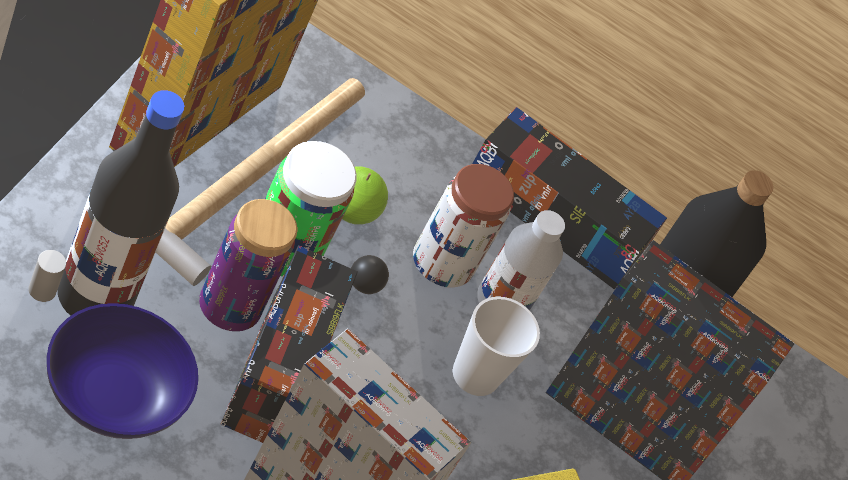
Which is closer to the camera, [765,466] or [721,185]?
[765,466]

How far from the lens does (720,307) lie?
88.70 inches

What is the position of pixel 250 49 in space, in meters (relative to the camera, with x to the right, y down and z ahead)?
(-0.172, -0.189, 2.343)

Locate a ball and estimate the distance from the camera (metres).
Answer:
[370,274], 2.368 metres

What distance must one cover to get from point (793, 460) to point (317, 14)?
38.71 inches

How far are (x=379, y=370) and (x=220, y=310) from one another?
0.273 m

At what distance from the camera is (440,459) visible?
6.685ft

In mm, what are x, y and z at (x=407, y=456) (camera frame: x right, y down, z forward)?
(-14, 186, 2029)

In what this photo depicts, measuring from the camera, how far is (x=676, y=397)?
229.6 cm

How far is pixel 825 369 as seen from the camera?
2.536 meters

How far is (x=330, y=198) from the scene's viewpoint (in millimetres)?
2276

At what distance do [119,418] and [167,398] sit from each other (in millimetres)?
50

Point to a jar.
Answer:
(463, 225)

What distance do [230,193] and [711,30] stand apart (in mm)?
703

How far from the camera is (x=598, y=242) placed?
2476 mm

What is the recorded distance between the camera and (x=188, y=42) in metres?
2.233

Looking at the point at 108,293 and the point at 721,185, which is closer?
the point at 108,293

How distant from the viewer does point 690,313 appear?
223.7cm

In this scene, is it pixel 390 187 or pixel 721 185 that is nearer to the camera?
pixel 390 187
